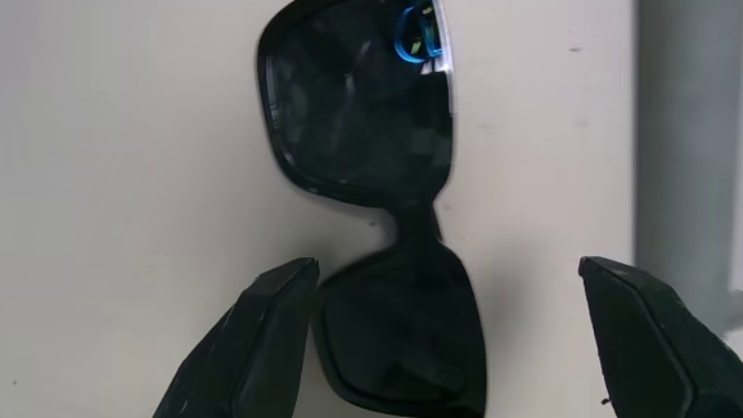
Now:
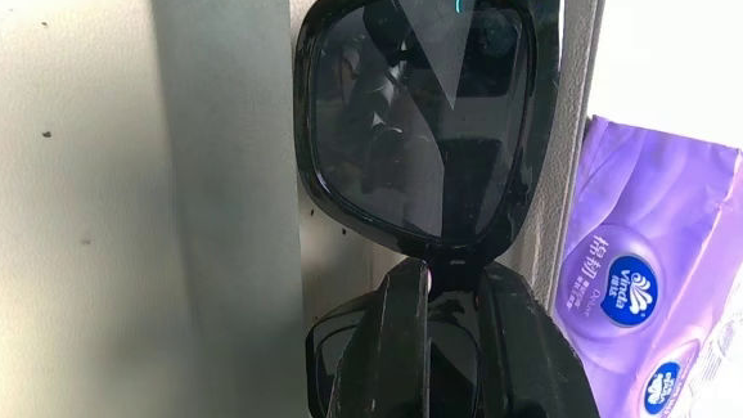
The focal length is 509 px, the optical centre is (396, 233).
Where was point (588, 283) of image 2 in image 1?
out of view
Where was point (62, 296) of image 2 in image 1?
[564, 160]
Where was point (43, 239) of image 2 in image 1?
[560, 119]
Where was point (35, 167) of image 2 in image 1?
[564, 70]
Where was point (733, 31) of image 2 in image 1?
out of view
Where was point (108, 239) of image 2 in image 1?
[590, 122]
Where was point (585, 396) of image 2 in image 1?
on the gripper
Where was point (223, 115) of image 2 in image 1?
[697, 14]
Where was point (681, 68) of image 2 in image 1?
out of view
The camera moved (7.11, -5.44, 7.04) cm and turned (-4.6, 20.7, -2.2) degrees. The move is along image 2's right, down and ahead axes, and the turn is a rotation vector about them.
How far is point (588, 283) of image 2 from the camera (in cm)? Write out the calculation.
Same point in image 1: out of view, so can't triangulate
Depth by eye ≈ 20.4 cm
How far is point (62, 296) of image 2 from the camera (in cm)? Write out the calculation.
Same point in image 1: (564, 160)
Lens distortion: small
With the camera's turn undone = (564, 160) rotated by (4.6, -20.7, 2.2) degrees = (379, 125)
Parallax in x = 379 - 62 = 317 px
Pixels from centre = 379 - 396 = -17 px
Depth = (focal length * move right - pixels from centre * move ahead) / parallax = (509 * 7.11 - (-17) * 7.04) / 317 = (3618.99 - (-119.68)) / 317 = 3738.67 / 317 = 11.8 cm
